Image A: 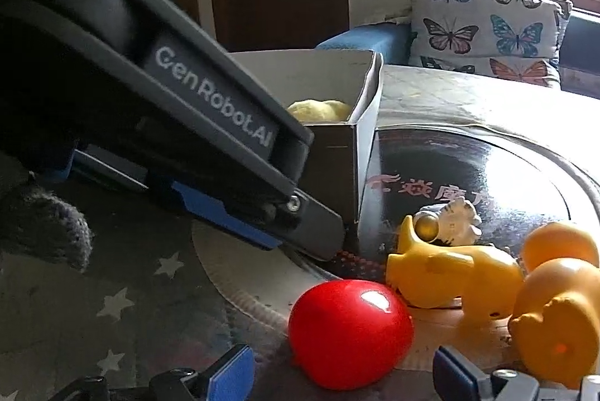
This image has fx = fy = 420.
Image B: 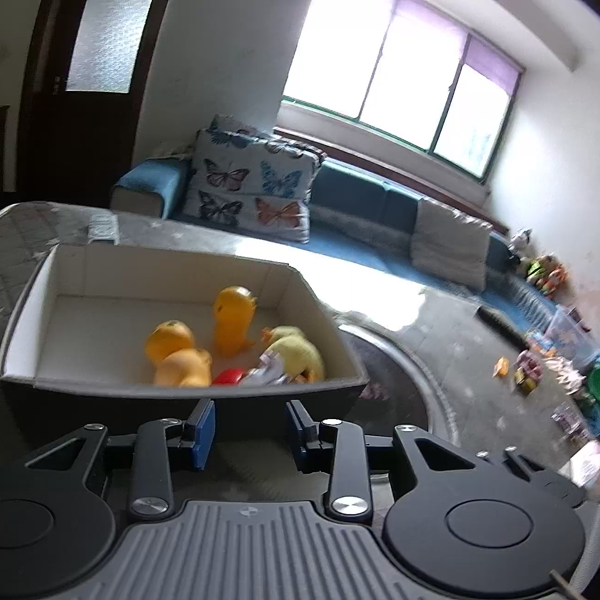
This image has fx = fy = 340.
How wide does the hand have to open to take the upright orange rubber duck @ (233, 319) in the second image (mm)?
Probably around 34 millimetres.
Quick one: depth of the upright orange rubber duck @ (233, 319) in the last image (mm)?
Depth: 313 millimetres.
